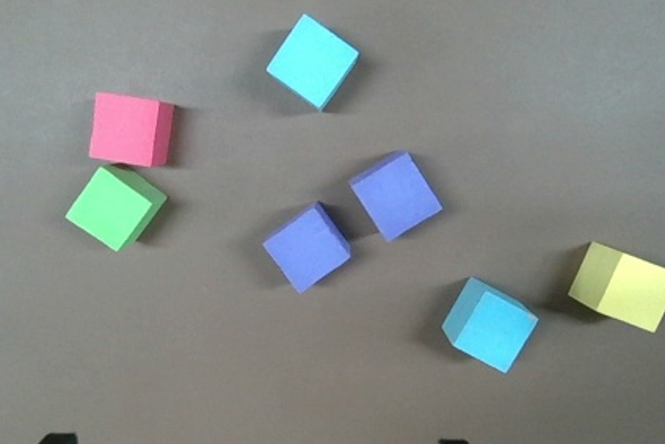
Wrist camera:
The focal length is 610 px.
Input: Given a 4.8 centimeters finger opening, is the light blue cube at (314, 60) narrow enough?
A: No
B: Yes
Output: A
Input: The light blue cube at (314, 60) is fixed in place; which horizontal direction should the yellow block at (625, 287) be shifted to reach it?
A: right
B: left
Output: B
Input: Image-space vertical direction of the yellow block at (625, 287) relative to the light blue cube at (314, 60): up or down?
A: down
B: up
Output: A
